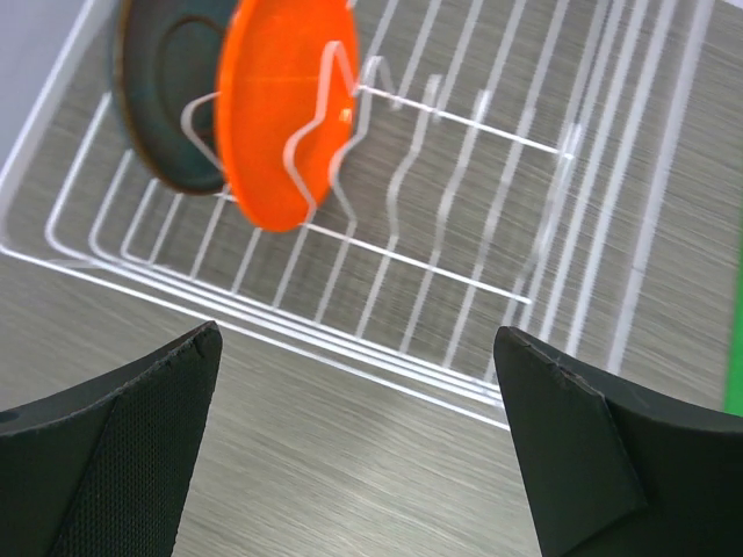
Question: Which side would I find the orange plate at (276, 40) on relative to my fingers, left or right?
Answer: left

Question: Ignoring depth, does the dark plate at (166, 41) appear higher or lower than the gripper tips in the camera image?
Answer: higher

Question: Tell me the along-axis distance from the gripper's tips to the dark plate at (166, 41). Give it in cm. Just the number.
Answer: 16.9

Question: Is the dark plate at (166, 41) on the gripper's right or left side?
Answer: left

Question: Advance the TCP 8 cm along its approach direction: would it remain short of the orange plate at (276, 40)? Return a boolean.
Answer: true

